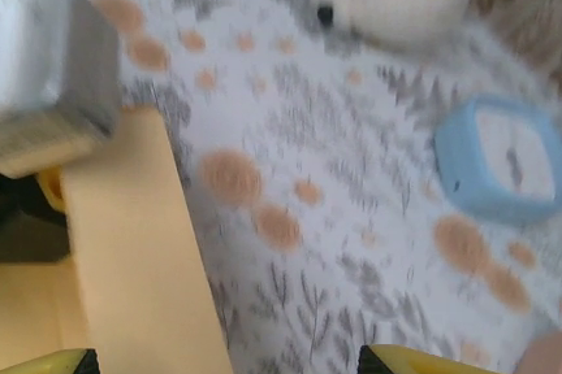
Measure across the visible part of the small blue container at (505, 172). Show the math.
Physical span: about 9.9 cm
Edge pixels: (485, 95), (519, 225)
Apparent span = sqrt((519 - 485)^2 + (225 - 95)^2) = 134 px
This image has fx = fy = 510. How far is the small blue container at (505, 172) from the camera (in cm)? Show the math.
Depth = focal length * physical span / apparent span = 510 * 9.9 / 134 = 37.7 cm
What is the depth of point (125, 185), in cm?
16.5
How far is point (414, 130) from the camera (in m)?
0.405
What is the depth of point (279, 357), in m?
0.263
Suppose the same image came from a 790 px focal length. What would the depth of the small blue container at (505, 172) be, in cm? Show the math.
Depth = focal length * physical span / apparent span = 790 * 9.9 / 134 = 58.4 cm
